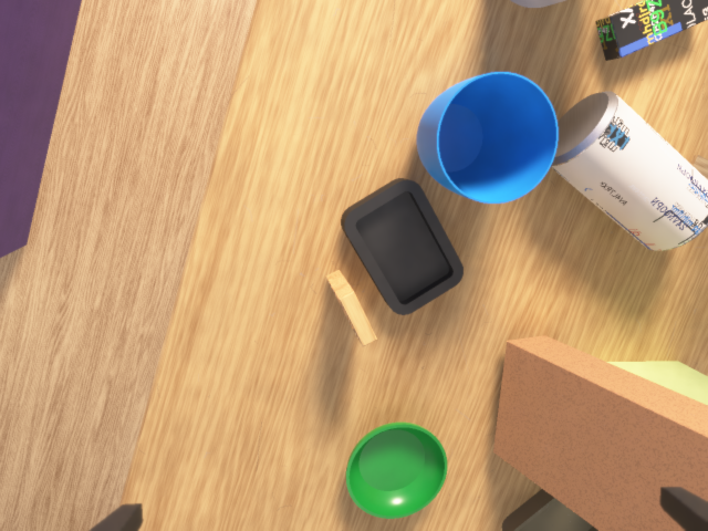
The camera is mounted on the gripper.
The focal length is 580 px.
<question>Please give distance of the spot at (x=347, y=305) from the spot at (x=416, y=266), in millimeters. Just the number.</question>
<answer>88</answer>
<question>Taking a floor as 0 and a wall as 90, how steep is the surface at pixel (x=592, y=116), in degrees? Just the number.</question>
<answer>90</answer>
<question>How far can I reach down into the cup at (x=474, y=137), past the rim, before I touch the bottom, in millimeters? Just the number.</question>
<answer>86</answer>
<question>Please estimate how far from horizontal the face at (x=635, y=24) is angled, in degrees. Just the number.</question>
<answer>0</answer>
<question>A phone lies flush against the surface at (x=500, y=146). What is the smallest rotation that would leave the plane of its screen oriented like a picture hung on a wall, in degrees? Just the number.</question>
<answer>16</answer>
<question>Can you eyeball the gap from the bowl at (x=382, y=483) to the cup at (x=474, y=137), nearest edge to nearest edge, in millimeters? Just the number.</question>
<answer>191</answer>
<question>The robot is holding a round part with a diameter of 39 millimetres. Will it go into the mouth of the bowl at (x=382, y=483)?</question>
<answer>Yes</answer>
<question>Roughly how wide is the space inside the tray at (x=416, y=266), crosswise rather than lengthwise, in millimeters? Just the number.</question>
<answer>49</answer>
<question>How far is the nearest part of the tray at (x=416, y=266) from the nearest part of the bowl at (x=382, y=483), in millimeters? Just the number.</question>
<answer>90</answer>
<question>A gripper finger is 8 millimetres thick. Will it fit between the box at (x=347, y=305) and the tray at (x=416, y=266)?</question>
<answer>Yes</answer>
